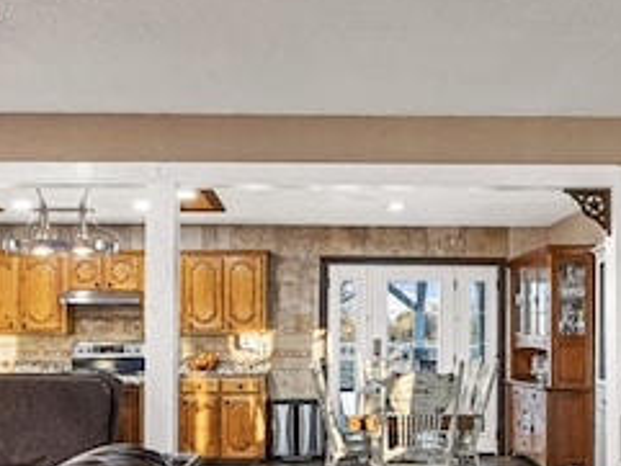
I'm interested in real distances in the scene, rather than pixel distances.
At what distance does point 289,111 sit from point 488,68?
115cm

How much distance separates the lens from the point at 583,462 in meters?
6.77

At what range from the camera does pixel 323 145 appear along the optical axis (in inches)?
179

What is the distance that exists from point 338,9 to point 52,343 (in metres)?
6.20

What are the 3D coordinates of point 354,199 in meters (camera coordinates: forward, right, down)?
(6.94, 0.37, -0.25)

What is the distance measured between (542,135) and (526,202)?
241 centimetres

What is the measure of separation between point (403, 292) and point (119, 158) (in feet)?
15.2

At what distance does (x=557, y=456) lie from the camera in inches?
267

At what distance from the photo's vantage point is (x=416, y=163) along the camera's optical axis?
4509 millimetres

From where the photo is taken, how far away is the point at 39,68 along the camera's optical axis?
3885mm

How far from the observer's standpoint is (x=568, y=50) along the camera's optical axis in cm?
355

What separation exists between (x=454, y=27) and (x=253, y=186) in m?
1.69

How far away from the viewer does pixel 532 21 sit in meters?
3.26

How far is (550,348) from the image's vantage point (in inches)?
275

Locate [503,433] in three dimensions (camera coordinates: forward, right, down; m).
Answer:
(8.26, 1.99, 2.06)

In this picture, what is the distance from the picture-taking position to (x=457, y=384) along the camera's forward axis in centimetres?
481

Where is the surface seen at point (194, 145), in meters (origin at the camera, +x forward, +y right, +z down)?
(4.56, -0.61, -0.45)
